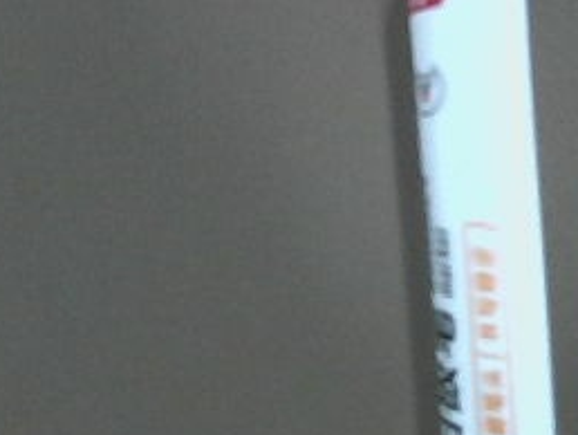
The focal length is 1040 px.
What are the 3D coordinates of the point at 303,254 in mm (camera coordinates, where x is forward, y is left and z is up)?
(152, -2, -5)

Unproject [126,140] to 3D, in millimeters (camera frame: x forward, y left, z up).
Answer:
(155, 23, 11)

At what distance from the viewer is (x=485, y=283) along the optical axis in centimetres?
13.5

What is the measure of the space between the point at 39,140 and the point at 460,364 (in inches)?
2.71

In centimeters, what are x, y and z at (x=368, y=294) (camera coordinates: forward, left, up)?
(15.0, -1.2, -1.1)

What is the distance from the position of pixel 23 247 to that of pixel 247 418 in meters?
0.041

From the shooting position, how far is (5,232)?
0.519ft

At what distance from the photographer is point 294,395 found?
15.3cm

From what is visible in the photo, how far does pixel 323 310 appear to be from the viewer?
151 millimetres

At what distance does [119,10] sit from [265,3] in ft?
0.069

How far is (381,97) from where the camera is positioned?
0.489 feet

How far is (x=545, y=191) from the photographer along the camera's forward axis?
14.6 cm

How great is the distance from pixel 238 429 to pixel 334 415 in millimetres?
14

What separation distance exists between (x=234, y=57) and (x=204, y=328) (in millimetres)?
39

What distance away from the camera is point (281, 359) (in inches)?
6.01

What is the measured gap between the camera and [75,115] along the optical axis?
0.512ft

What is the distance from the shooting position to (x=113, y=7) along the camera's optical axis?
0.507ft

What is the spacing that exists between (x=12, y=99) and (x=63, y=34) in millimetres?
12
